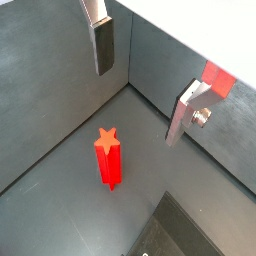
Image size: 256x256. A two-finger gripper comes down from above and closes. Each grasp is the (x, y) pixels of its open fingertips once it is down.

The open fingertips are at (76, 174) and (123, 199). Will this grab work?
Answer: No

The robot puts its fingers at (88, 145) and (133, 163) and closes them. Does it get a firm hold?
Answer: Yes

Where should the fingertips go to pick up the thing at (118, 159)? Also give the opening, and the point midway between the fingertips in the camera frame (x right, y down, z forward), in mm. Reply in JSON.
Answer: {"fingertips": [[90, 159], [126, 151]], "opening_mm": 56, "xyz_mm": [-25, 30, 239]}

